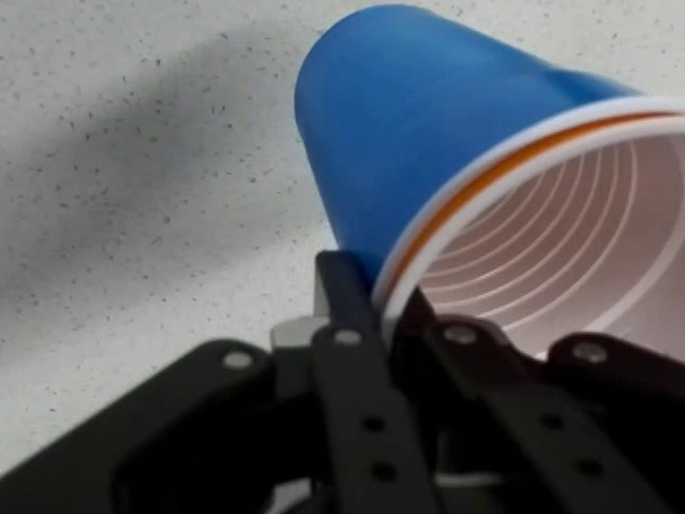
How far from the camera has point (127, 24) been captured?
0.302 m

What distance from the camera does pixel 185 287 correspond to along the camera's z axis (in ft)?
1.337

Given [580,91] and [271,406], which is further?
[580,91]

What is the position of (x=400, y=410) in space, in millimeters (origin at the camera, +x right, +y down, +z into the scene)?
(7, 20, 105)

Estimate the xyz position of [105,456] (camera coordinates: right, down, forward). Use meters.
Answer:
(-0.030, 0.025, 0.097)

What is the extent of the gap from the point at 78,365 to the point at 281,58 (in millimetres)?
197

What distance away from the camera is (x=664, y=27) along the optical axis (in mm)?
427

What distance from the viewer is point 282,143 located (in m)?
0.375

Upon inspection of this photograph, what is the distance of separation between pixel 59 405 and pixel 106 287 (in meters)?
0.087

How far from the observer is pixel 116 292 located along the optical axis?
389 mm

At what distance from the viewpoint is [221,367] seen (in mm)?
117

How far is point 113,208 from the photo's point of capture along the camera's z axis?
1.165ft

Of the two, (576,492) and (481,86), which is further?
(481,86)

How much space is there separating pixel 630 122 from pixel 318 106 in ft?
0.294

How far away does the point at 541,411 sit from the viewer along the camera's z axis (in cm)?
10.6

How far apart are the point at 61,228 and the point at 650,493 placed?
306 millimetres

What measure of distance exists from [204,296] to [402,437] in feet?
1.080

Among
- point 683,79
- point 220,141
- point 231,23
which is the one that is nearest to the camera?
point 231,23

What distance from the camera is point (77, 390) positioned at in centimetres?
42.1

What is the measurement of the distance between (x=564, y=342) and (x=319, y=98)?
0.104 meters

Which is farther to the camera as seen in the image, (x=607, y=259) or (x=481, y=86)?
(x=607, y=259)

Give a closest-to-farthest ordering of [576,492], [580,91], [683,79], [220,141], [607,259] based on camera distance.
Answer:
[576,492] < [580,91] < [607,259] < [220,141] < [683,79]

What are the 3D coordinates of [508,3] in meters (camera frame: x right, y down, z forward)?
(0.075, -0.117, 0.377)
